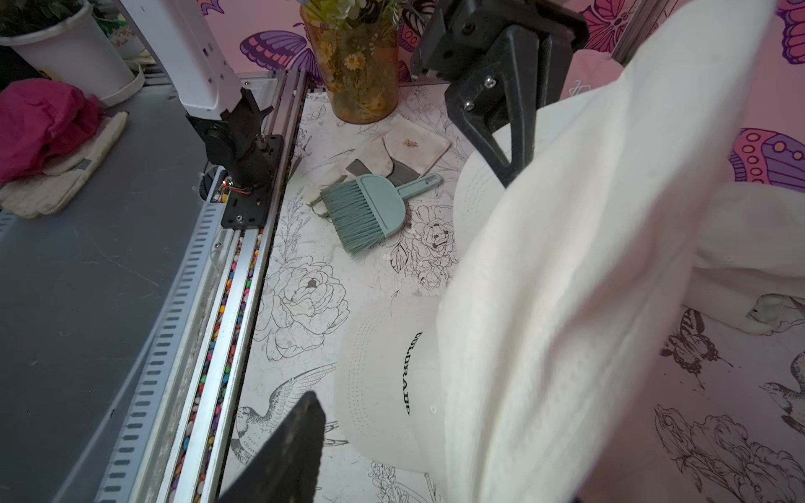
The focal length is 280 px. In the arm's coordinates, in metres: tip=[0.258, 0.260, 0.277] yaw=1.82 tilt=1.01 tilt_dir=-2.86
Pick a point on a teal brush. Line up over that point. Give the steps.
Teal brush: at (364, 203)
Going straight down, the gripper lands at: (406, 424)
Error right in the image ≈ -0.063 m
Error up in the image ≈ 0.282 m
Image right, in the arm's axes = (cos(yaw), sin(yaw)) = (cos(1.82), sin(1.82)) = (-0.247, 0.969)
Image up, in the arm's axes = (-sin(yaw), cos(yaw)) = (-0.969, -0.247)
Move = error right · image right + error up · image up = -0.063 · (-0.247, 0.969) + 0.282 · (-0.969, -0.247) = (-0.258, -0.131) m
Goal = tip + move = (0.258, 0.260) + (-0.258, -0.131) = (0.000, 0.129) m
Distance to move = √((-0.258)² + (-0.131)²) = 0.289 m
Lined up already (within 0.02 m)? 0.289 ≥ 0.02, so no
